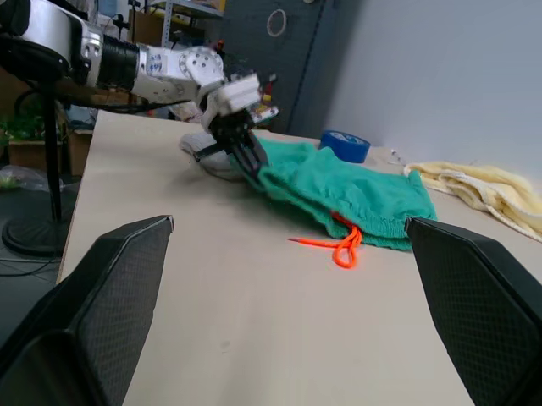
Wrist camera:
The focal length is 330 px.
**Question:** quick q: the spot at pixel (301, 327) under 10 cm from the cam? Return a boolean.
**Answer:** false

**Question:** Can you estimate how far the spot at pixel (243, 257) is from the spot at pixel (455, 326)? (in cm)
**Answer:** 25.7 cm

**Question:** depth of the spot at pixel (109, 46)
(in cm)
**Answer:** 35.2 cm

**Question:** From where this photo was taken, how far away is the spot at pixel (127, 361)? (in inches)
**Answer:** 2.7 in

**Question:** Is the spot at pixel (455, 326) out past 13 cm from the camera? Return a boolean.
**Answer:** false

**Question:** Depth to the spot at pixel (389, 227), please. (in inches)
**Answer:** 16.8 in

